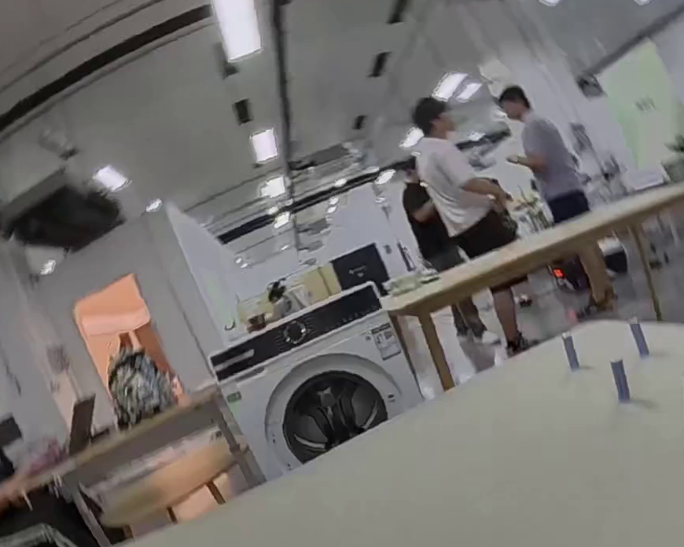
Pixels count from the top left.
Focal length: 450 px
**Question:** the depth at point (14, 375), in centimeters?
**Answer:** 499.6 cm

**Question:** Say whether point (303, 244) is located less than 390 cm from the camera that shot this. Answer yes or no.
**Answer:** no

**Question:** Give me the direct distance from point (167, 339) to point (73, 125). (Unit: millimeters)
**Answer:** 3832 mm

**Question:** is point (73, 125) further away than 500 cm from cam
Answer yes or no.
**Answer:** yes

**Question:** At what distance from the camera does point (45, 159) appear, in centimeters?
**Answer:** 653.0 cm

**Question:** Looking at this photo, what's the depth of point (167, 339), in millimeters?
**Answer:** 6071 mm

